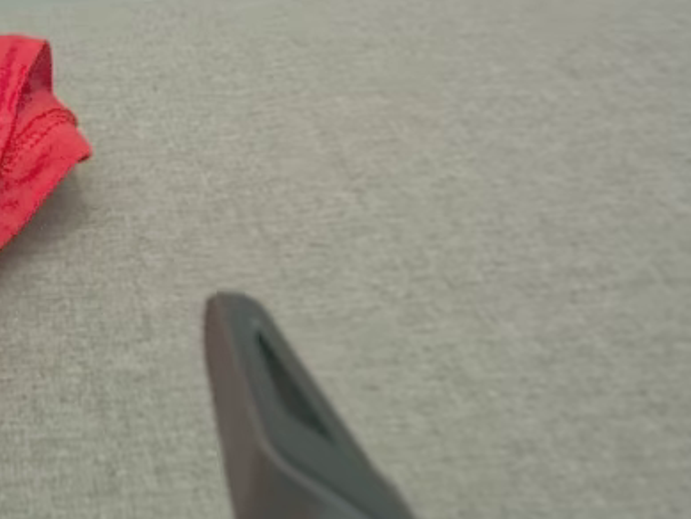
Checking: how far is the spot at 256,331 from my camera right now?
10.1 centimeters.
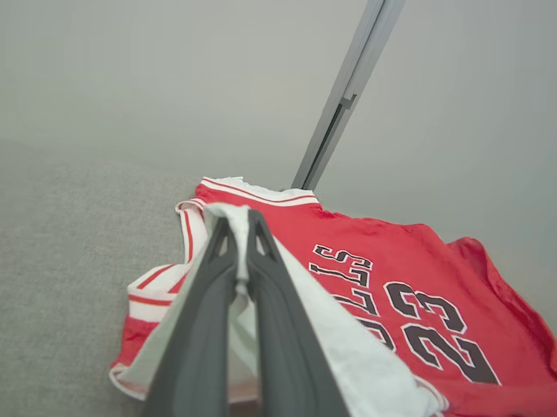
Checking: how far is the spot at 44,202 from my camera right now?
24.2 centimeters.
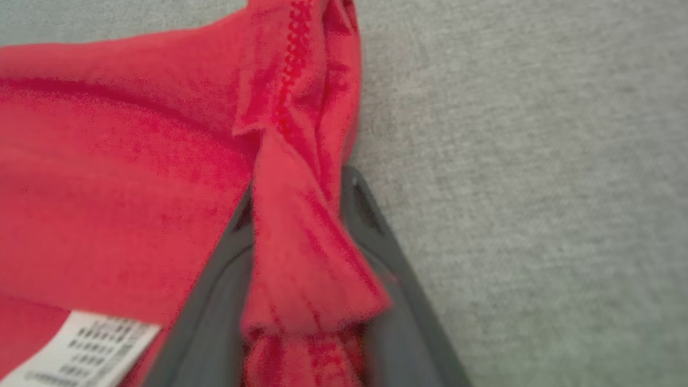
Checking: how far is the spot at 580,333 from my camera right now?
7.6 centimeters.
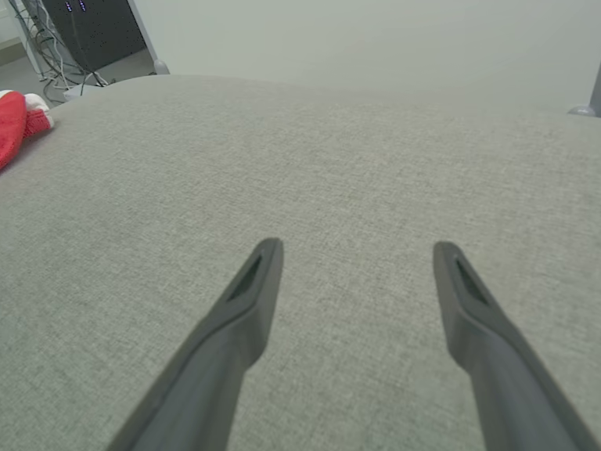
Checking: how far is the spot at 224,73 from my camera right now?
92.2 centimeters.
